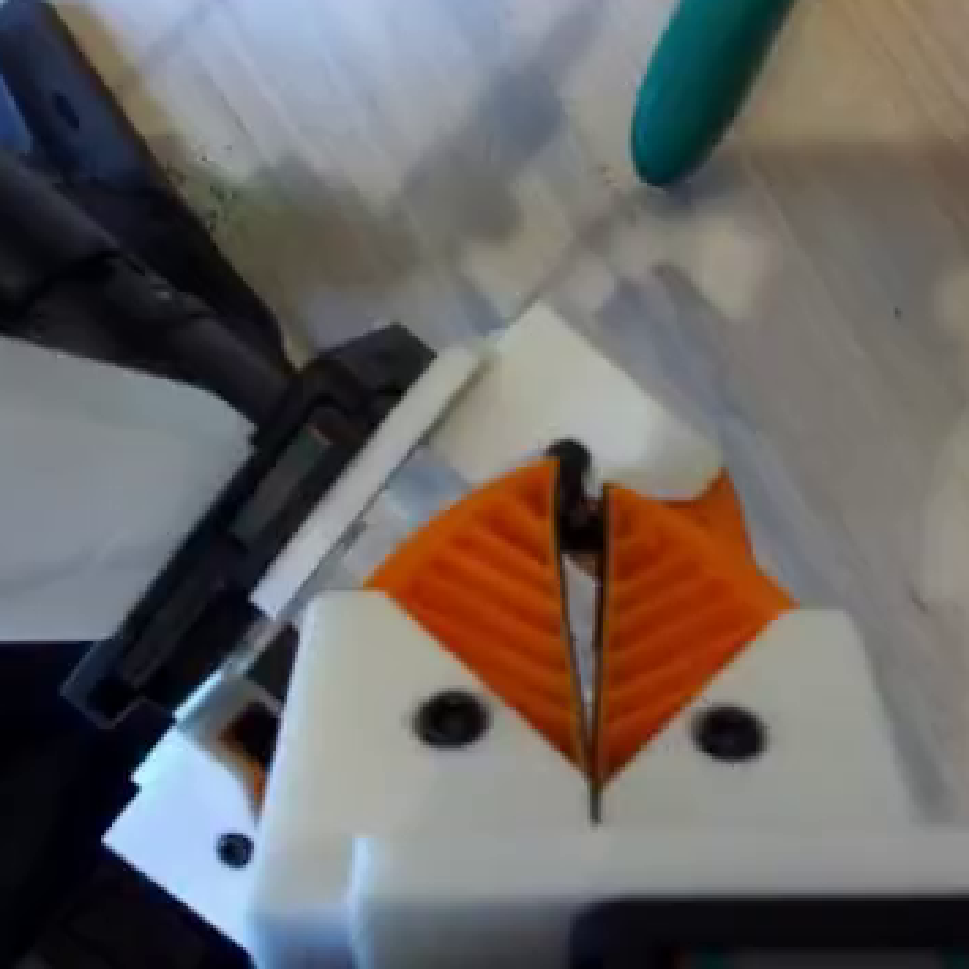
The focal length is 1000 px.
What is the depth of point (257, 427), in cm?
20.6
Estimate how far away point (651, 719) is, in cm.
13.9
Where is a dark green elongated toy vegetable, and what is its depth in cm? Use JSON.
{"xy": [702, 75], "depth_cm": 31.6}
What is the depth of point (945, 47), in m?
0.33
